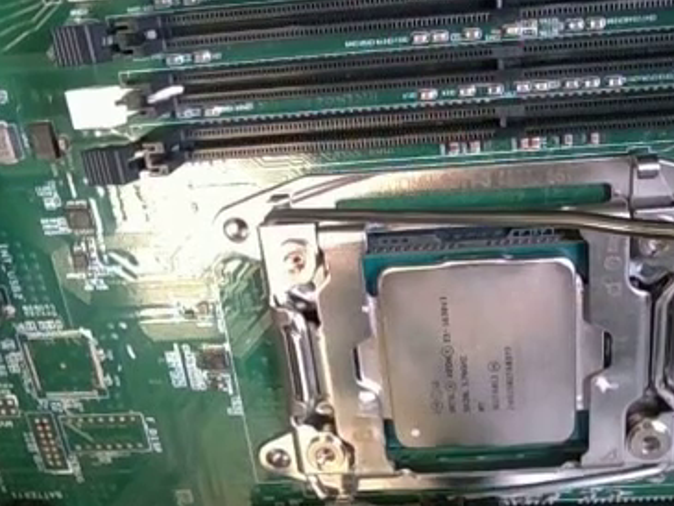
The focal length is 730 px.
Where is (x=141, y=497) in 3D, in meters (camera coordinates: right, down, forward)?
(-0.048, 0.060, 0.183)

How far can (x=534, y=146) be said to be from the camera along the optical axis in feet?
0.438

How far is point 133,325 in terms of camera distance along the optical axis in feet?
0.537

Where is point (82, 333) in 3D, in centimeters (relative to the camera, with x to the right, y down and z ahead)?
(-5.6, 1.8, 16.6)

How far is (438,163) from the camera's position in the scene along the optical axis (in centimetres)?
13.8

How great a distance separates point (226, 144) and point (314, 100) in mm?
19

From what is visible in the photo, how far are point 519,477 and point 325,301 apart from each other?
6.1 centimetres

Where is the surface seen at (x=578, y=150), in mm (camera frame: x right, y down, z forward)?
(46, -19, 133)

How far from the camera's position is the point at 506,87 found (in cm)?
12.9

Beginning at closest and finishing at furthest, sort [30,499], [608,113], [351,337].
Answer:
1. [608,113]
2. [351,337]
3. [30,499]

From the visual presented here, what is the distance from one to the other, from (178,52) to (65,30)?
0.021m

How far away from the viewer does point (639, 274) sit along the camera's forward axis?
0.138 meters

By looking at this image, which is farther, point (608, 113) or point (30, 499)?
point (30, 499)

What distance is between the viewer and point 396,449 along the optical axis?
0.160 meters

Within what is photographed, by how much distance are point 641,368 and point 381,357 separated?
53mm

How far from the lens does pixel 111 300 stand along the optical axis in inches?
6.37

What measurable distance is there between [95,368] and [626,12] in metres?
0.134

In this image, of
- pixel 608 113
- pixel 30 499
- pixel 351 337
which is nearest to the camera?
pixel 608 113

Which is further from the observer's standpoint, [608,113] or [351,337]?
[351,337]

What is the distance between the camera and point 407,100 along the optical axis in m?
0.133

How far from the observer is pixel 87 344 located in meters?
0.167

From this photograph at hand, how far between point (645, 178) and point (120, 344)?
11.6 centimetres

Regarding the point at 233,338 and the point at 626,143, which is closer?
the point at 626,143
